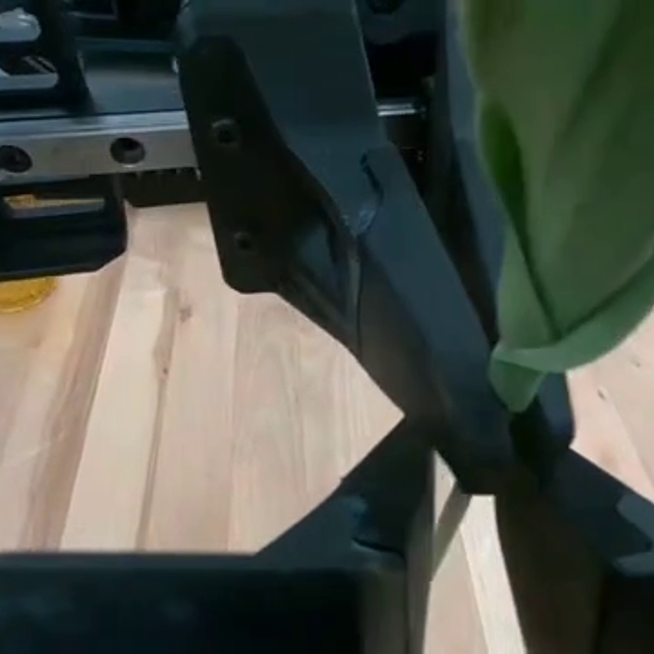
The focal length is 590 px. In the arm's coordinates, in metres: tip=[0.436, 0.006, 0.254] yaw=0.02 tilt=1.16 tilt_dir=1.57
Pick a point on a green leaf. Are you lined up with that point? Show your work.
Green leaf: pixel (629, 84)
Spot straight below the gripper: (468, 429)
Gap right in the picture ≈ 0.007 m
Gap up in the picture ≈ -0.008 m (measured parallel to the ground, though from here the point appears above the landing spot)
Picture right, in the arm's axes = (cos(yaw), sin(yaw)) = (cos(0.02), sin(0.02)) = (1.000, 0.020)
Picture up, in the arm's axes = (-sin(yaw), cos(yaw)) = (-0.020, 1.000)
Move = gap right × picture right + gap up × picture up = 0.007 × (1.000, 0.020) + (-0.008) × (-0.020, 1.000) = (0.007, -0.008) m
Target = tip + move = (0.436, 0.006) + (0.007, -0.008) = (0.443, -0.002) m
Length of the move = √(0.007² + (-0.008)²) = 0.011 m
Lined up (within 0.02 m)? 0.011 < 0.02, so yes
